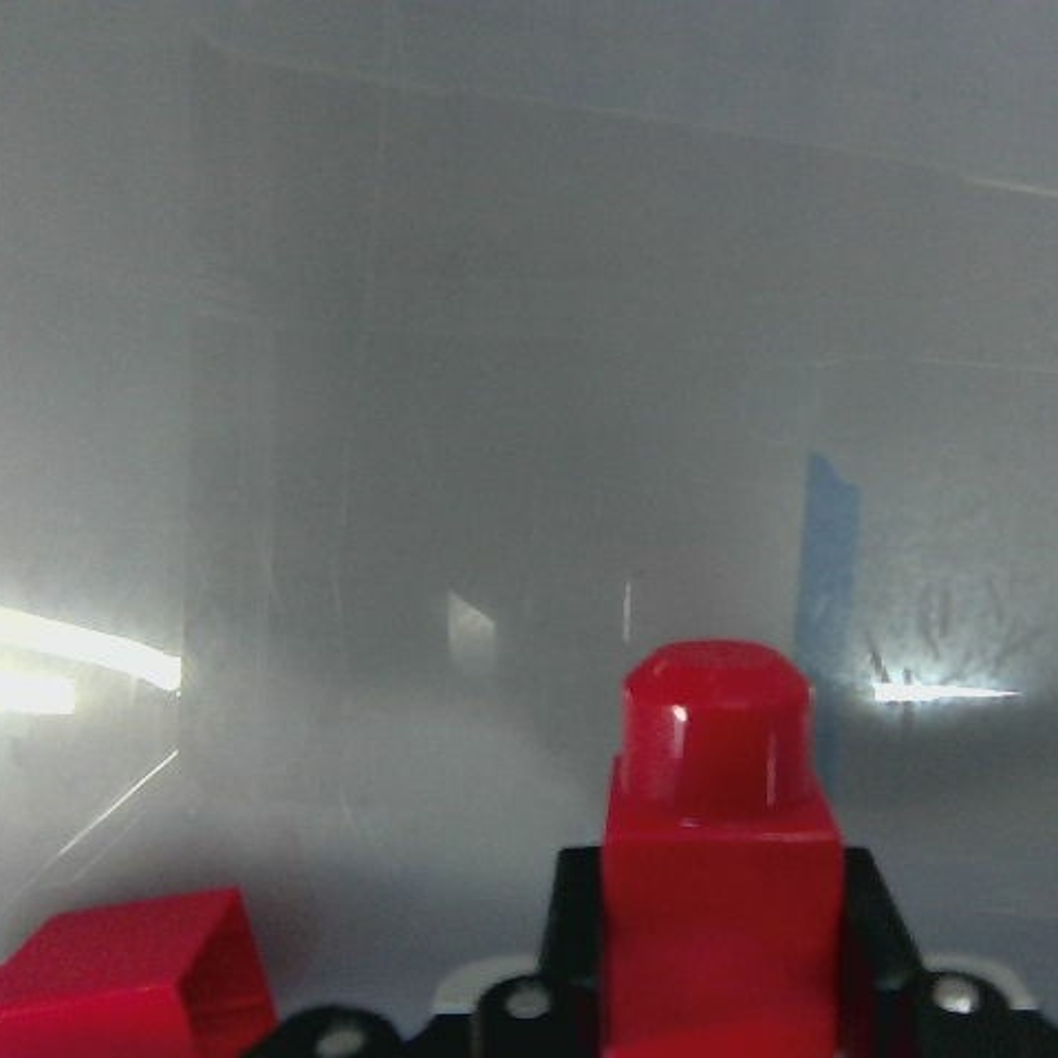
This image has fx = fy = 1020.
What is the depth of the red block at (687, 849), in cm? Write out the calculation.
True size ≈ 3.2 cm
Edge pixels: (605, 849), (840, 849)
Size in the image = 840 - 605 = 235 px
Depth = focal length * true size / size in the image = 1020 * 3.2 / 235 = 13.9 cm
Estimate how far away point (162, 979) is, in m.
0.17
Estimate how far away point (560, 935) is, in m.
0.13
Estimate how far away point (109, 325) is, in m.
0.20
